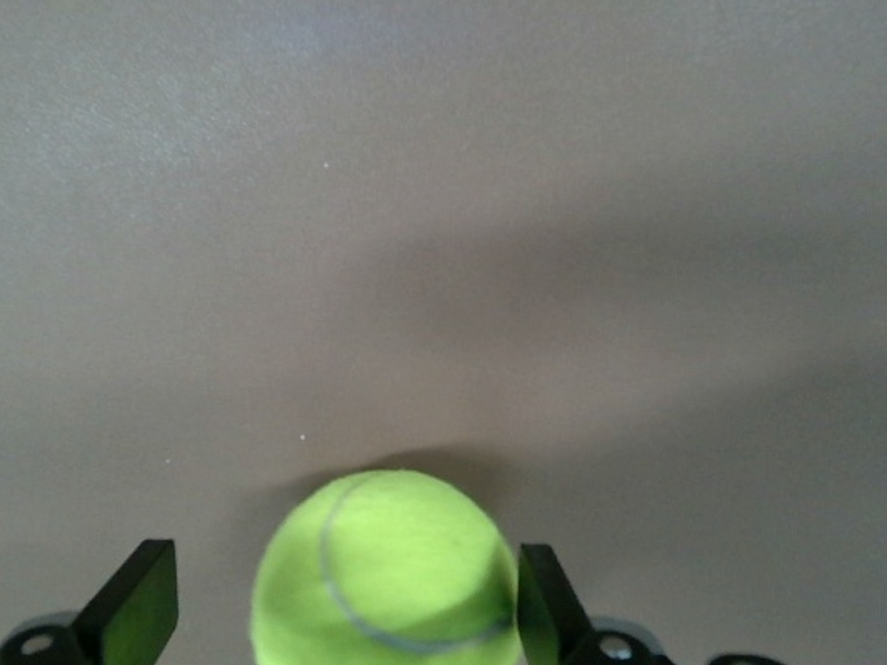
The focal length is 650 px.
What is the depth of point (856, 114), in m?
0.15
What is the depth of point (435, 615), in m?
0.13
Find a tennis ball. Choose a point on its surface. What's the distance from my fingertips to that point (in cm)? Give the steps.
Where the fingertips would meet: at (351, 564), depth ≈ 16.4 cm
Tennis ball: at (384, 592), depth ≈ 13.4 cm
Forward = object depth - fingertip depth = 13.4 - 16.4 = -3.0 cm
Right of the fingertips ≈ 0.9 cm
Down from the fingertips ≈ -0.5 cm
Straight-line distance = √(forward² + right² + down²) = √((-3.0)² + 0.9² + (-0.5)²) = 3.2 cm
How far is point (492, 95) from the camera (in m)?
0.16
